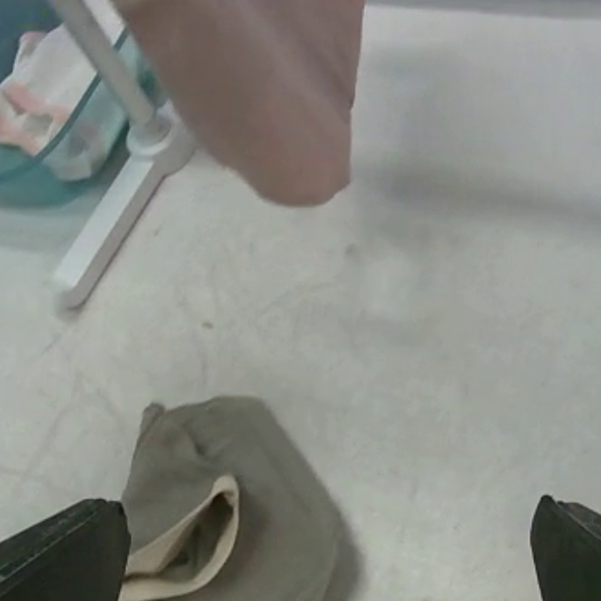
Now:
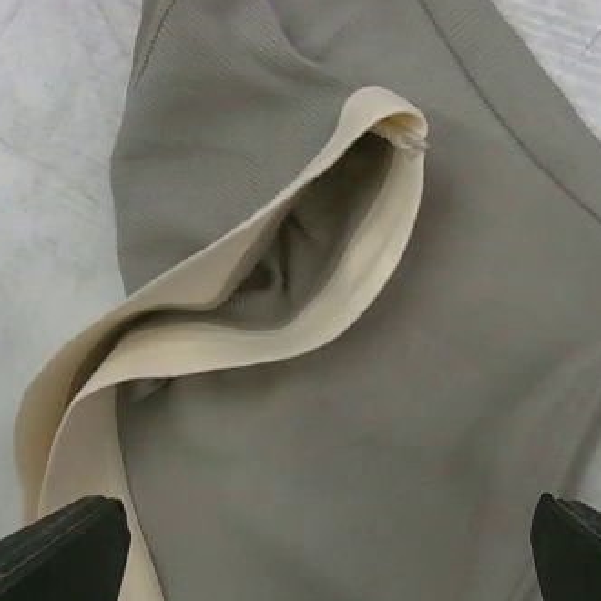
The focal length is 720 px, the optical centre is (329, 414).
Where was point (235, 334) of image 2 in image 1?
[167, 584]
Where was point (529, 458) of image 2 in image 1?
out of view
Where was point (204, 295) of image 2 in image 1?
[152, 566]
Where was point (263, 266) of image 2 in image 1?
[184, 553]
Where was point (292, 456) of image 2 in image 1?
out of view
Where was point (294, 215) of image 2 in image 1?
[198, 529]
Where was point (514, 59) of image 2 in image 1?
[295, 460]
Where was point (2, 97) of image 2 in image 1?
[73, 474]
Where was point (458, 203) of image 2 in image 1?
[270, 522]
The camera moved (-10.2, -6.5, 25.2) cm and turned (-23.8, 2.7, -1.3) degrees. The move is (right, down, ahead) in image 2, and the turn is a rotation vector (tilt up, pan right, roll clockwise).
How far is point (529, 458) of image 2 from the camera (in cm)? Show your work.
Same point in image 1: out of view, so can't triangulate
Depth ≈ 19.5 cm
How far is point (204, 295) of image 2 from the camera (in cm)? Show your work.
Same point in image 1: (152, 566)
Lens distortion: small
Without the rotation = (152, 566) rotated by (23.8, -2.7, 1.3) degrees = (115, 258)
Disparity in x = 115 - 204 = -89 px
Pixels from centre = 115 - 329 = -214 px
Depth = (focal length * move right - pixels from centre * move ahead) / disparity = (720 * (-10.2) - (-214) * 25.2) / (-89) = (-7344 - (-5392.8)) / (-89) = -1951.2 / (-89) = 21.9 cm
